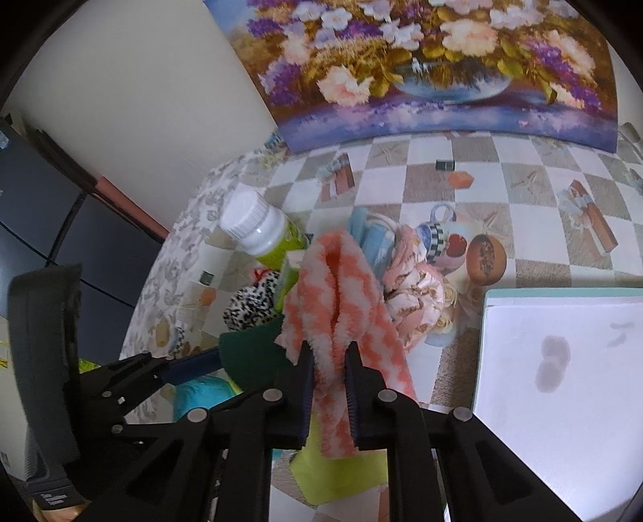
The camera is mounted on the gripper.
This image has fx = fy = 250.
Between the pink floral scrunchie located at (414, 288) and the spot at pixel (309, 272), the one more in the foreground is the spot at pixel (309, 272).
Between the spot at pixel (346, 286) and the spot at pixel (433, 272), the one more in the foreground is the spot at pixel (346, 286).
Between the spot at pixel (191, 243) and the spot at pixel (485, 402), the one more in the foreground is the spot at pixel (485, 402).
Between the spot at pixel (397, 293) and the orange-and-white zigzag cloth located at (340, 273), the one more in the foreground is the orange-and-white zigzag cloth located at (340, 273).
